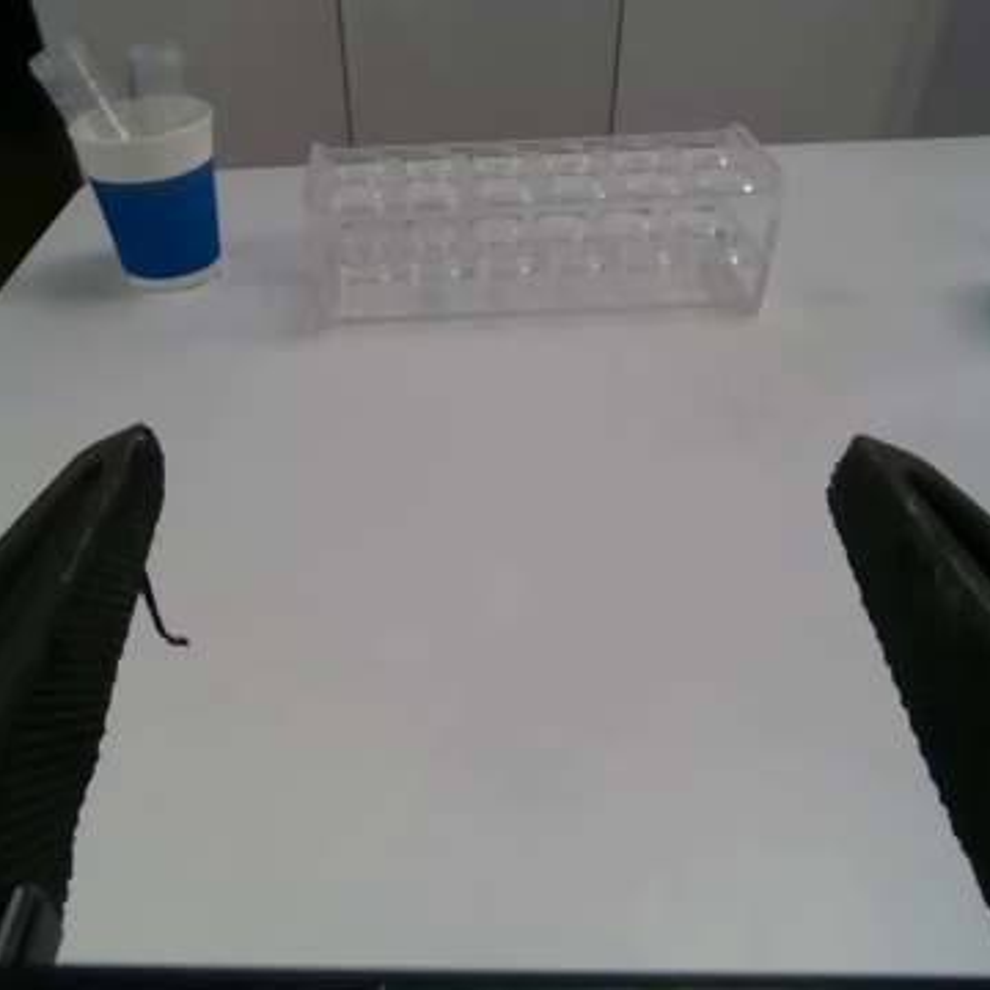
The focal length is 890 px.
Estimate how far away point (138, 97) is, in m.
0.501
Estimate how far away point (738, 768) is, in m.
0.273
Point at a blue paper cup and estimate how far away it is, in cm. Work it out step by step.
Location: (149, 174)
Endpoints: (140, 100), (152, 287)
Size in pixels = √((152 - 140)² + (287 - 100)²) = 187 px
True size ≈ 10.4 cm
Depth = focal length × true size / size in pixels = 890 × 10.4 / 187 = 49.5 cm
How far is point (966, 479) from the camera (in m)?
0.366
